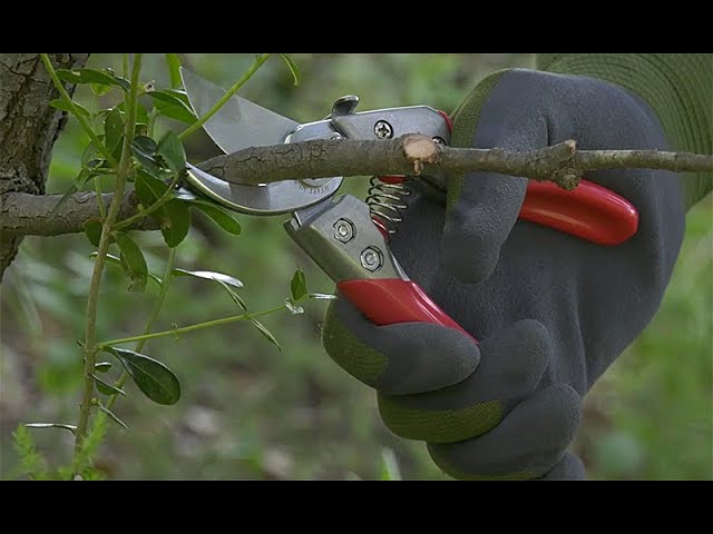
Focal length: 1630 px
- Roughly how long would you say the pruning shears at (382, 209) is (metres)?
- 0.190 metres
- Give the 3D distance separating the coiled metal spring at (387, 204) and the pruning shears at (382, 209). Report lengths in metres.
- 0.008 metres
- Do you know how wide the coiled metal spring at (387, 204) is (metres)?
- 0.016 metres
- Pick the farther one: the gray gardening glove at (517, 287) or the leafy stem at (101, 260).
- the gray gardening glove
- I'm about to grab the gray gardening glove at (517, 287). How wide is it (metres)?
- 0.115 metres
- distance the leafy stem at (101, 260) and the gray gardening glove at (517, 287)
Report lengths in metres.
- 0.208 metres
